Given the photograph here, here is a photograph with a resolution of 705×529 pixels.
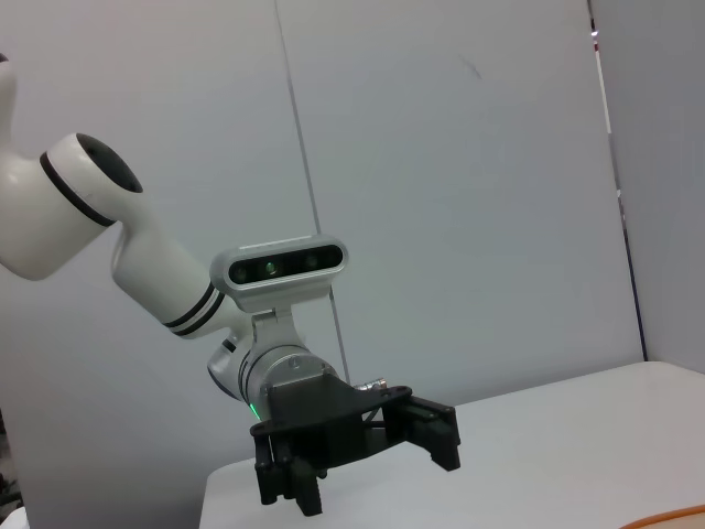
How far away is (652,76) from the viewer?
81.6cm

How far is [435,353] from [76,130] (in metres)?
0.55

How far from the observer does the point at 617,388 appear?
2.783 ft

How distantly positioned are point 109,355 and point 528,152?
61.6 centimetres

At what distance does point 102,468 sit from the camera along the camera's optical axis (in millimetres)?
867

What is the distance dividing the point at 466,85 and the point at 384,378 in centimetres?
41.4

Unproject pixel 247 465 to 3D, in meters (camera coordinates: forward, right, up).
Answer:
(0.830, -0.139, -0.247)

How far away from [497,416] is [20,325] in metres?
0.60

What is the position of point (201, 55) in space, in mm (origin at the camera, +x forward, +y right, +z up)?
(856, -202, 268)

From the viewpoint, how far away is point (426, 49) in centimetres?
89.3

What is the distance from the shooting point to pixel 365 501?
0.65 m

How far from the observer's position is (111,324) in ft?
2.81

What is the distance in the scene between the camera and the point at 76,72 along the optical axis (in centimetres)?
84.0

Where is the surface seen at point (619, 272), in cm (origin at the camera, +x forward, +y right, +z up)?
(94.1, 36.4, -0.9)

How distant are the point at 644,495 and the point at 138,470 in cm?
61.4

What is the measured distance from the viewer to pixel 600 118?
92.3 centimetres

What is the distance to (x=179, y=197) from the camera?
864 millimetres

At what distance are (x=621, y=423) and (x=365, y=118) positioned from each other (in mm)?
487
